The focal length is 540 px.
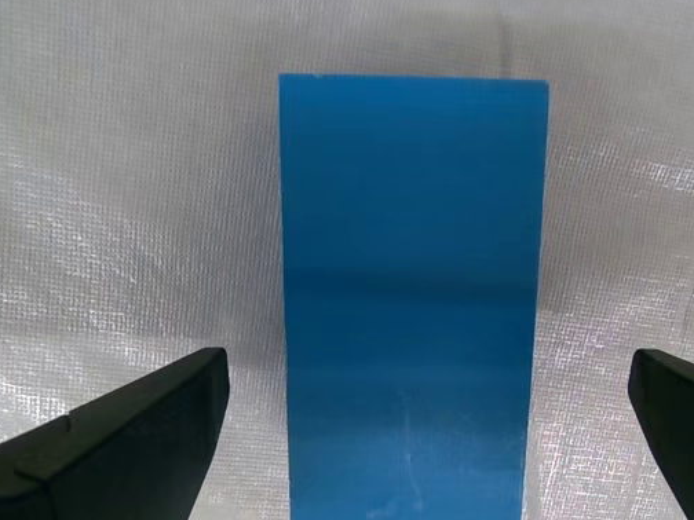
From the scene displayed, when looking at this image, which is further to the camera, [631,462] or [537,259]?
[631,462]

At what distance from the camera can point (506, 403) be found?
3.42 inches

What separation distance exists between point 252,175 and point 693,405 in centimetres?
9.4

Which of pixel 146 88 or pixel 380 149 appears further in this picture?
pixel 146 88

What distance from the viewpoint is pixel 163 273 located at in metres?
0.120

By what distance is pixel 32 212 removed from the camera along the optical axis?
4.64 inches

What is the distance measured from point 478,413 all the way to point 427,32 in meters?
0.079

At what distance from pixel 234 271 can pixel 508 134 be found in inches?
2.64

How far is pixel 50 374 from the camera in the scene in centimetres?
12.3

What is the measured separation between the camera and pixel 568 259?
121 millimetres

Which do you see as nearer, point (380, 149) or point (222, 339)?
point (380, 149)

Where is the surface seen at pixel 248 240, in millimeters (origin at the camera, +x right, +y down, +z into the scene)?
(-21, -4, 120)

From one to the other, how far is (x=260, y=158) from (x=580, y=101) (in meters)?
0.071

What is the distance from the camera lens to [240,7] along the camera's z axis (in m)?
0.114

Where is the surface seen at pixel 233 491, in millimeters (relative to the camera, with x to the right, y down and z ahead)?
(-27, 55, 127)

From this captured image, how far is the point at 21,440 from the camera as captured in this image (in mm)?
68

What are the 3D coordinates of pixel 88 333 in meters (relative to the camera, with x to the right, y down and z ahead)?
(-0.057, 0.016, 0.122)

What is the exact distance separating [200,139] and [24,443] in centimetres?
7.0

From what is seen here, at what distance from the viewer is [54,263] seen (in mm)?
119

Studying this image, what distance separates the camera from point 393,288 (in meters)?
0.083

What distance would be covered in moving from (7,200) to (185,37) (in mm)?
51
